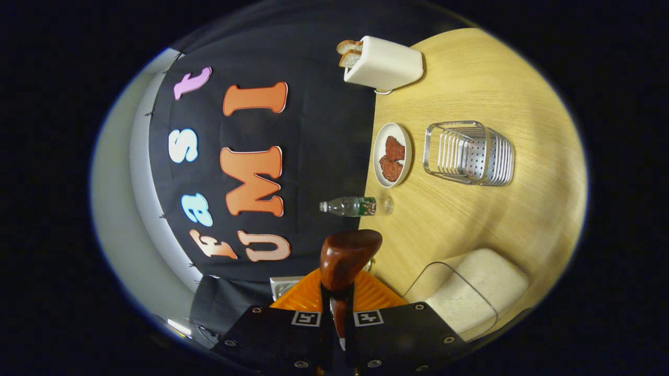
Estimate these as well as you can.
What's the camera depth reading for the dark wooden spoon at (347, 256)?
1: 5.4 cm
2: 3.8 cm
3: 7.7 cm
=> 3
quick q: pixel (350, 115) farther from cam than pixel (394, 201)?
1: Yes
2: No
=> 1
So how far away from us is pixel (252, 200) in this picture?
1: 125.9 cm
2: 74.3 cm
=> 2
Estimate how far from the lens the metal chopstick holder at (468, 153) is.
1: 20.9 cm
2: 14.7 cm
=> 1
